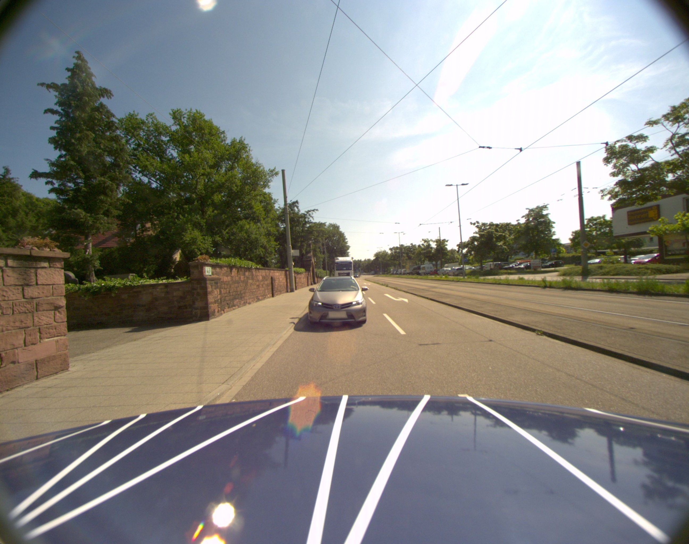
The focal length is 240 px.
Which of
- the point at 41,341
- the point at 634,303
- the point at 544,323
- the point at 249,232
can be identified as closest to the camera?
the point at 41,341

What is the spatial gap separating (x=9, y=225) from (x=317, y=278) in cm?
3042

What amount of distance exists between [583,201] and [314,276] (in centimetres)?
3174

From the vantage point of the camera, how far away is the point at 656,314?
22.0 ft

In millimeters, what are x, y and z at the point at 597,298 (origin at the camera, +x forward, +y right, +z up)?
(9944, 10342, -976)

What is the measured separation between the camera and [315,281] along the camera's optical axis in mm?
37756

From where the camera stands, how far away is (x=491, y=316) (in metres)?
7.97

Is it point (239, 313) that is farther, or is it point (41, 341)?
point (239, 313)

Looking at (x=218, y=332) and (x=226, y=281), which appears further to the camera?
(x=226, y=281)

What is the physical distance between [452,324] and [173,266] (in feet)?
119

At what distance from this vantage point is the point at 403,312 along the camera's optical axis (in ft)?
32.3

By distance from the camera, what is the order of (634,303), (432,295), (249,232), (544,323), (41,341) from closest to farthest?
(41,341), (544,323), (634,303), (432,295), (249,232)

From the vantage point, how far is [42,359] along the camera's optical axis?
3.69m

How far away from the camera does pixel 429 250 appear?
5965cm

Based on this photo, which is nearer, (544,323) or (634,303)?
(544,323)

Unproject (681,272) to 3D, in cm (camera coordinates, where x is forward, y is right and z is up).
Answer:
(1665, 2312, 15)

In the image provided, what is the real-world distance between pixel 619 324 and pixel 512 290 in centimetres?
901

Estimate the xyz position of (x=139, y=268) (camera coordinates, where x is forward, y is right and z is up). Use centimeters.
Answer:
(2292, -1953, 59)

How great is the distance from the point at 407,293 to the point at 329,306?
12.0 m

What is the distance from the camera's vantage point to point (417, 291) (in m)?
18.2

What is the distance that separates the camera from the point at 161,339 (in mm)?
6812

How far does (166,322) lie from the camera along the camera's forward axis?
28.5 ft

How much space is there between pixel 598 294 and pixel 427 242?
53481 millimetres
